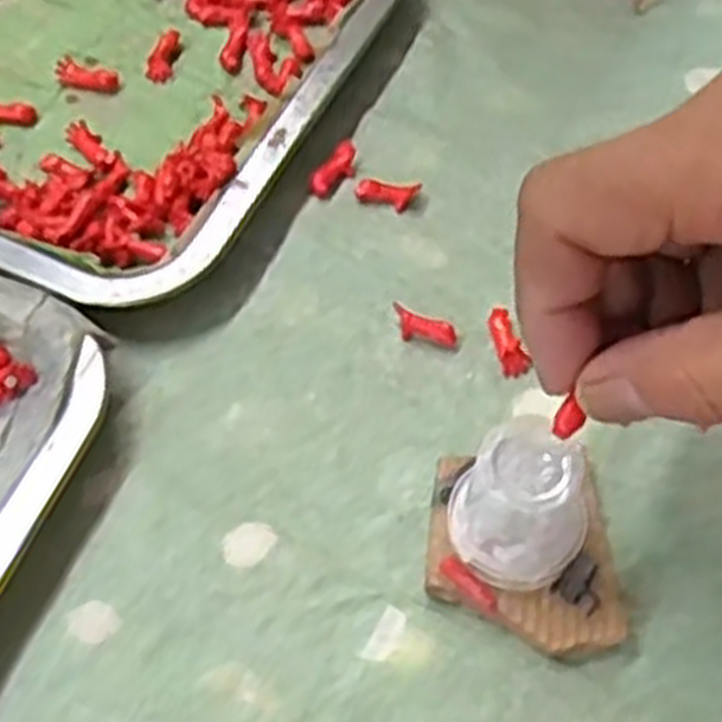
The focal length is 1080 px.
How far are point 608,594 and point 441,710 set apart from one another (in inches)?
2.24

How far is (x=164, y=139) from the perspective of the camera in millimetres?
404

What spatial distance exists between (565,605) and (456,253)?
0.135 m

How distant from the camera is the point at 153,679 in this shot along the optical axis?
299 millimetres

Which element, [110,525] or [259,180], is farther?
[259,180]

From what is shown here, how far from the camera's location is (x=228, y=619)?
30.7 centimetres

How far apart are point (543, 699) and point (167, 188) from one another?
212mm

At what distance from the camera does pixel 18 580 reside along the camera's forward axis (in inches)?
12.41

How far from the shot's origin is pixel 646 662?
0.978 ft

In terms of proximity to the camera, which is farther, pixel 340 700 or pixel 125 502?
pixel 125 502

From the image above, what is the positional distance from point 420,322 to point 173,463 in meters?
0.092

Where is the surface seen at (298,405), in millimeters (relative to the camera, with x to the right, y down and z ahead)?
(-20, 14, 348)

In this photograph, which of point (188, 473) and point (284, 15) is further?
point (284, 15)

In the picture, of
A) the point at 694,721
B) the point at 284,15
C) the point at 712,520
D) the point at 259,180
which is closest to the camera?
the point at 694,721

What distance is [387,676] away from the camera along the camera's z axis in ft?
0.978

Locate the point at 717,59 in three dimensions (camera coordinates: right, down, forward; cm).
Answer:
(13.6, -11.5, 41.6)

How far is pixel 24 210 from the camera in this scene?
0.377 metres

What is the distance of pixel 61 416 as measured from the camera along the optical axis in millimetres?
323

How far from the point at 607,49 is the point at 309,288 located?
0.511 feet

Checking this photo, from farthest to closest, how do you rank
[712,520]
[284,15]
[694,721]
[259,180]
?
[284,15]
[259,180]
[712,520]
[694,721]

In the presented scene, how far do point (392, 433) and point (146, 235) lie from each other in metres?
0.114

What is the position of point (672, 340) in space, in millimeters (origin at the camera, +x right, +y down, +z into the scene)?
(69, -5, 239)

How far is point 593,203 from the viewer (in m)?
0.228
